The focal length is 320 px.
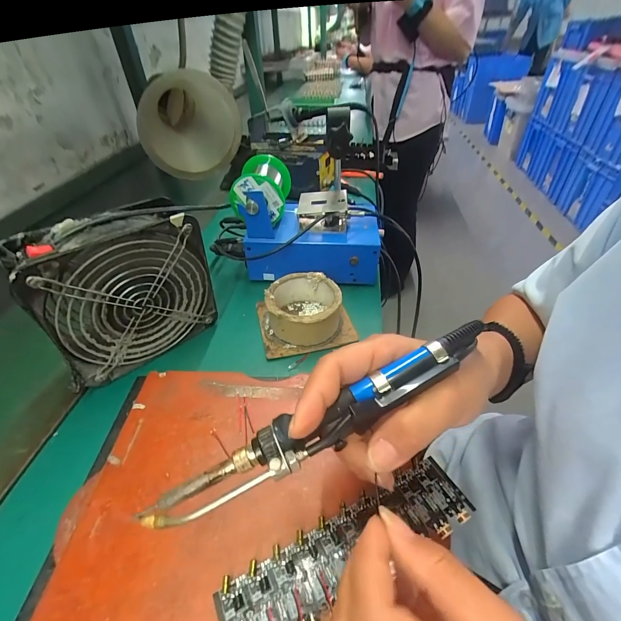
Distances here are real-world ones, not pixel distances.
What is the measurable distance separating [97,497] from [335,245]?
33.8 centimetres

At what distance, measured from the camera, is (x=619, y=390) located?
0.595 feet

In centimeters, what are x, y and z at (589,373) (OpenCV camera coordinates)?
(17.1, 3.8, 19.7)

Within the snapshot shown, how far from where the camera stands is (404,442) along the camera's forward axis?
165 millimetres

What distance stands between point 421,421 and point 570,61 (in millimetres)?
2710

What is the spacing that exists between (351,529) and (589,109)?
2.447 m

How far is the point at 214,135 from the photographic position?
0.702 meters

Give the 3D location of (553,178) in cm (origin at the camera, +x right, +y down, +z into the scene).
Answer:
(155.7, -84.8, 205.8)

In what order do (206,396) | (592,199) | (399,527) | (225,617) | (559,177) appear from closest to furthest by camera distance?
(399,527)
(225,617)
(206,396)
(592,199)
(559,177)

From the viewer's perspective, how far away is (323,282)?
0.395m

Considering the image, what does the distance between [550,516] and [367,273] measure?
1.002 feet

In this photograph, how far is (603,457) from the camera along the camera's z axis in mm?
181

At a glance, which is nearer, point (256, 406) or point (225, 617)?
point (225, 617)

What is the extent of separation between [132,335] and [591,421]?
0.370m

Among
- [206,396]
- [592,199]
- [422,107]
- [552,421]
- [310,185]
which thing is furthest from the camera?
[592,199]

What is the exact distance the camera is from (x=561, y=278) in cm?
28.8

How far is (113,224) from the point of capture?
27.9 centimetres

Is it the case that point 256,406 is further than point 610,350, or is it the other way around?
point 256,406

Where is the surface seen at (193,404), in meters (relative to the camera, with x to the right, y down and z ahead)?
(-0.101, 0.081, 0.278)

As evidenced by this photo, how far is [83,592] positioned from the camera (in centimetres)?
18.8

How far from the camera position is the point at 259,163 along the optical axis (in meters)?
0.438

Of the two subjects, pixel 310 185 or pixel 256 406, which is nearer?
pixel 256 406

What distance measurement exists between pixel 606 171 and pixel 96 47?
2.202 metres
